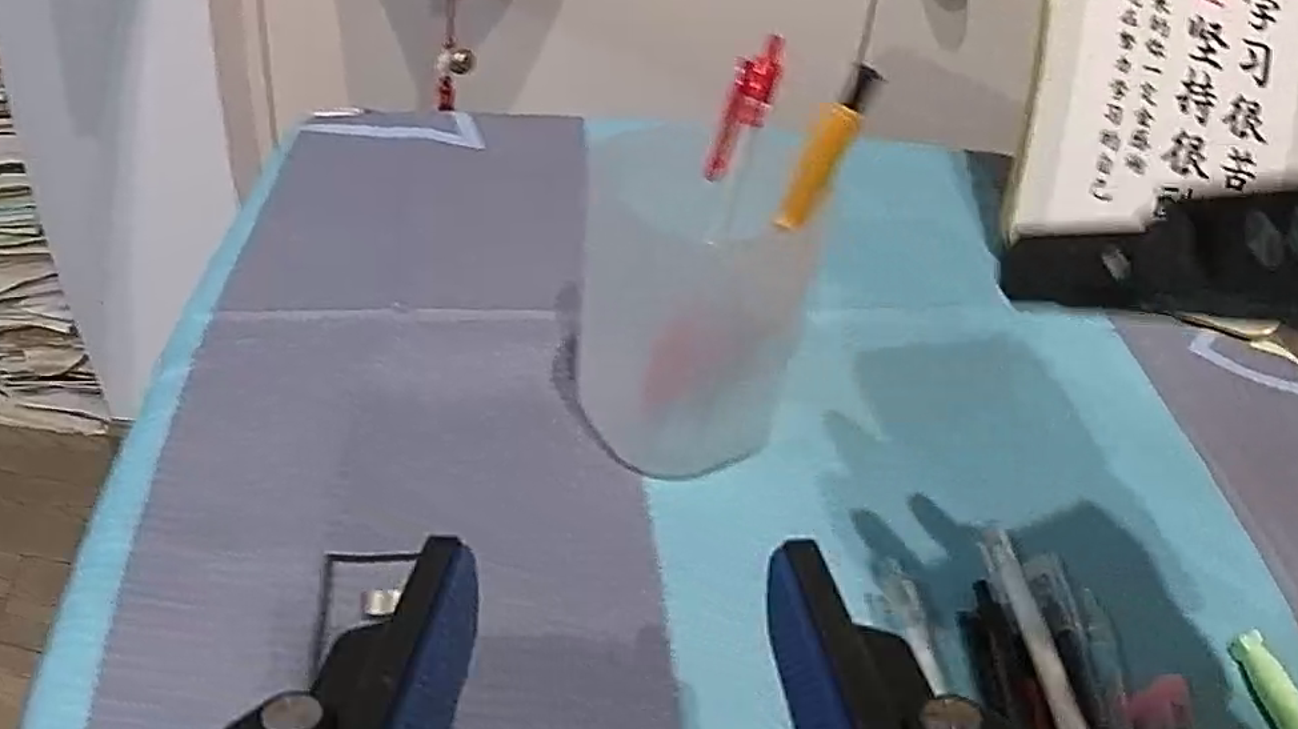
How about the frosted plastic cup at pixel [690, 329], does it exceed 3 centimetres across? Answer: yes
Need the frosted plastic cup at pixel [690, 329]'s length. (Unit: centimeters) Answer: 9.6 centimetres
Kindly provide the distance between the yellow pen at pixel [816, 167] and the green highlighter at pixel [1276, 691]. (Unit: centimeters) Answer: 24.6 centimetres
